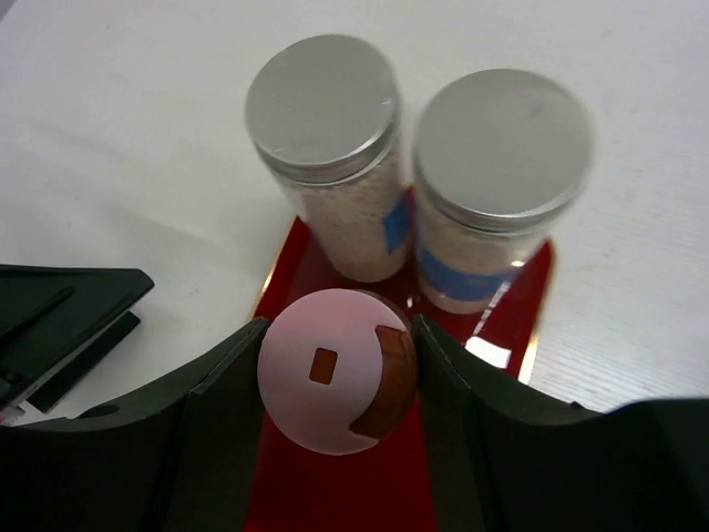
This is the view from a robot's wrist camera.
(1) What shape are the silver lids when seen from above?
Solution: Round, like flat discs
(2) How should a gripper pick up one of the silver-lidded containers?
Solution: Grip it gently around its sides and keep it upright, taking care not to knock its neighbour.
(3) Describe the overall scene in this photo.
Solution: Black gripper fingers hold a round-topped pink object with brown markings above a shiny red tray. Two clear containers with silver lids and blue markings stand at the far end of the tray. The tray rests on a pale surface, and part of a black object shows at the left.
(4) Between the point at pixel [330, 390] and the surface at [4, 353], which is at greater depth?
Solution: the surface at [4, 353]
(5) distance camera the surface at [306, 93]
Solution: ~6.2 inches
